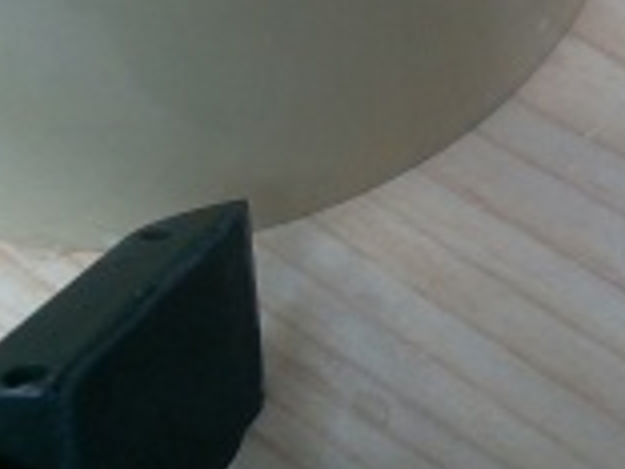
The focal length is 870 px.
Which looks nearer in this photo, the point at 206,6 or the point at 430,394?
the point at 206,6

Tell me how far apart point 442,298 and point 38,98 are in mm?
49

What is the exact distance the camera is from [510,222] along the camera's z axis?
0.360ft

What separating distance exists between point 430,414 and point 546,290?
2.1 cm

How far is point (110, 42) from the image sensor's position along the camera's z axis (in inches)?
3.24

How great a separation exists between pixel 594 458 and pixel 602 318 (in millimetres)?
17

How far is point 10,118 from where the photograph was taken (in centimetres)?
9.1

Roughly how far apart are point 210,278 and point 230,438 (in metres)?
0.018

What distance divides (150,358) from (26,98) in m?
0.029

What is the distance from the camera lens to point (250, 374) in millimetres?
103

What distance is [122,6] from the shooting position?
79 mm

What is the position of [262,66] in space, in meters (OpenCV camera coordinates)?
(-0.005, -0.017, 0.090)

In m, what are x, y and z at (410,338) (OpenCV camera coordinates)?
(0.012, 0.013, 0.106)

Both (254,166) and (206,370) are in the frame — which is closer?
(206,370)

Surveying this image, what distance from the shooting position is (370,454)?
0.102 metres

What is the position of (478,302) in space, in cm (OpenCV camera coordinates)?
(2.0, 0.8, 10.6)

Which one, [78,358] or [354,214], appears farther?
[354,214]

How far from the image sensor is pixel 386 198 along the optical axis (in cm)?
11.6

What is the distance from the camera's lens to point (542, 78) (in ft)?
0.388

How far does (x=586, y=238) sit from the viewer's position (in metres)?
0.106

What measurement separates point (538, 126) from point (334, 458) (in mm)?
51
